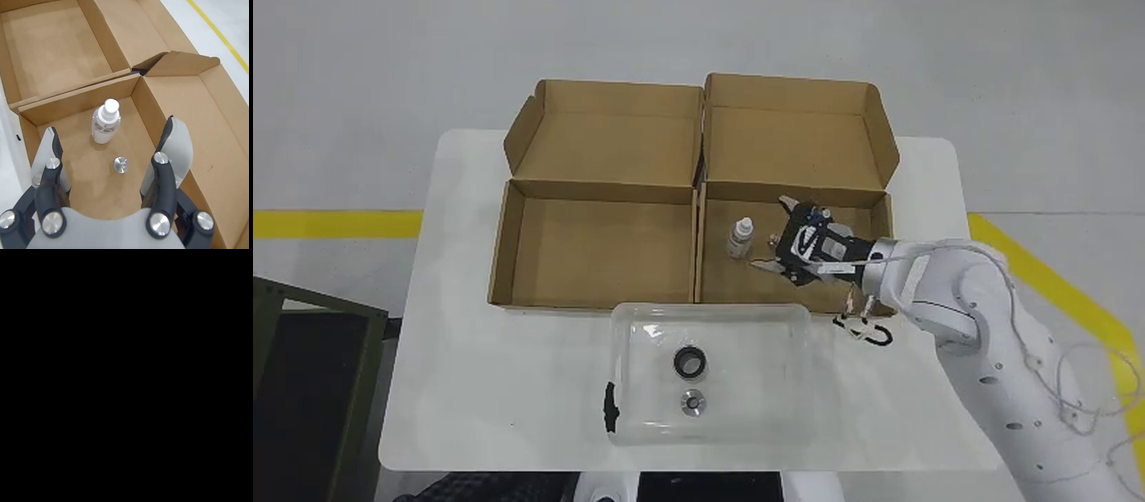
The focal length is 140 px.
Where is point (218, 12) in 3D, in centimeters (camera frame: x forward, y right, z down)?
(170.6, 114.6, -136.8)

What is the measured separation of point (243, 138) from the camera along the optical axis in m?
0.350

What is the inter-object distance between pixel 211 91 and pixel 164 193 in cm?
38.8

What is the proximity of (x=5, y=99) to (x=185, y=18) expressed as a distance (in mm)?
1855

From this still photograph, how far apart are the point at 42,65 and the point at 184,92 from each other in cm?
31.9

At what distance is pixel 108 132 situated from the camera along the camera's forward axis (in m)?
0.207

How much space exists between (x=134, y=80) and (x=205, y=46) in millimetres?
1520

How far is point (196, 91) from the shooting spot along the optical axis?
34.3 cm

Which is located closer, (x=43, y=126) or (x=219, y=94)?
(x=43, y=126)

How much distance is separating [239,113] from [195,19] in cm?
166.2

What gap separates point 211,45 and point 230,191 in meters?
1.614

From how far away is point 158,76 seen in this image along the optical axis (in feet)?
0.940

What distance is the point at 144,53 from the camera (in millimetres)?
312

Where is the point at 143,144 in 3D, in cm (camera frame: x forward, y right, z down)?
(29.9, 3.9, 4.1)

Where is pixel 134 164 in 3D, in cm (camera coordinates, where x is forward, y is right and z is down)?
(28.3, 1.9, 8.0)

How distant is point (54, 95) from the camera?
22.5cm

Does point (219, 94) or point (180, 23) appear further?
point (180, 23)

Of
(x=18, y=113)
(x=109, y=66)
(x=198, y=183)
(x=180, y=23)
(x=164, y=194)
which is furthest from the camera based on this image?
(x=180, y=23)

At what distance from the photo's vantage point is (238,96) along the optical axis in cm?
36.2

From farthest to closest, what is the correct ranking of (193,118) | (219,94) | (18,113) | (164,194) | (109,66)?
(219,94), (109,66), (193,118), (18,113), (164,194)

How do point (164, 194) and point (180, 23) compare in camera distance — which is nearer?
point (164, 194)

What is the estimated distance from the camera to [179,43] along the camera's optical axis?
1.372 ft

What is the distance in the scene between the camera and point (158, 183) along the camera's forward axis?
7.7 centimetres
